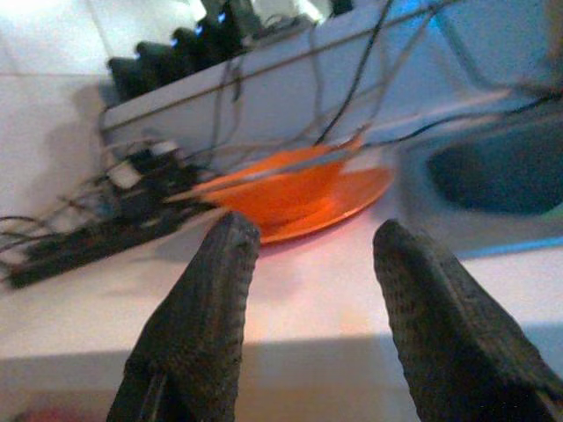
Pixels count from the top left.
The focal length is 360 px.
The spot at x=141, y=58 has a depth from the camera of 80.4 cm.
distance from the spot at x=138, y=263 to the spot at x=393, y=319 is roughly 42.4 cm
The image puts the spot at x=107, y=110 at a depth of 83.7 cm.
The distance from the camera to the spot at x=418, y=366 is 7.4 cm.
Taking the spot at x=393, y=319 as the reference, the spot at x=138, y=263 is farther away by 36.5 cm.
